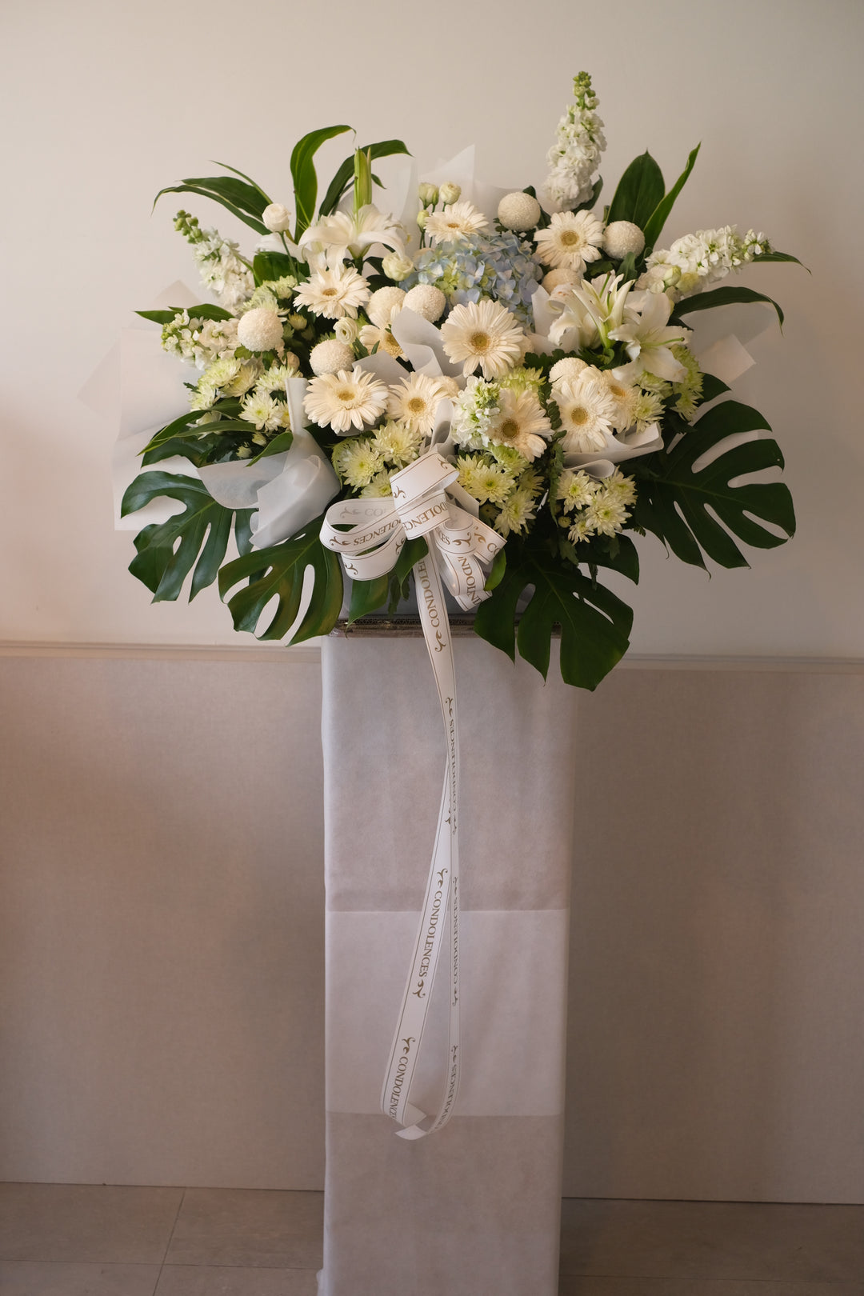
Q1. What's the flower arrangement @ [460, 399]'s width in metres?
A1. About 0.79 m

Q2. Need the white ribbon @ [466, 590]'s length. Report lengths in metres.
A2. About 0.81 m

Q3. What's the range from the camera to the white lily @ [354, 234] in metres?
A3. About 1.73 m

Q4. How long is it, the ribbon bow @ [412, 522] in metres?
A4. About 0.21 m

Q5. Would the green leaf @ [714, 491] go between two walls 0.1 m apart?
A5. No

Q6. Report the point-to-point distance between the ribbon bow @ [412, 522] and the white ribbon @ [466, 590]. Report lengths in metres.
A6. About 0.11 m

